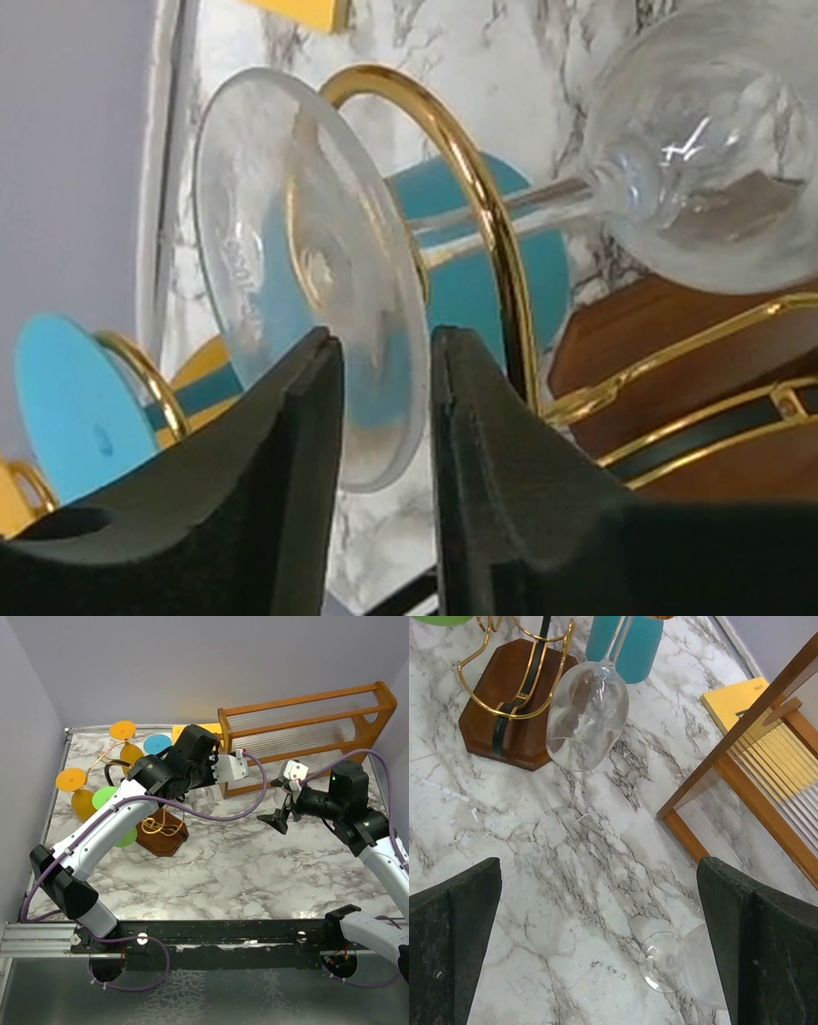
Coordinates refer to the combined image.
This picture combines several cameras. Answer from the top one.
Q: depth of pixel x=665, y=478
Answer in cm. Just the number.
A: 44.4
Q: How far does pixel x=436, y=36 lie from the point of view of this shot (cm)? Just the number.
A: 47.1
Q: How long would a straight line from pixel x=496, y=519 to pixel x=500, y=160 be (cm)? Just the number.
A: 40.3
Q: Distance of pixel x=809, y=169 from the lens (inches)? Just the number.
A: 7.4
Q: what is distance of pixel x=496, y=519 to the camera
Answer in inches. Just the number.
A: 3.1
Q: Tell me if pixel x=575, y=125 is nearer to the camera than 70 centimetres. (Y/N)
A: Y
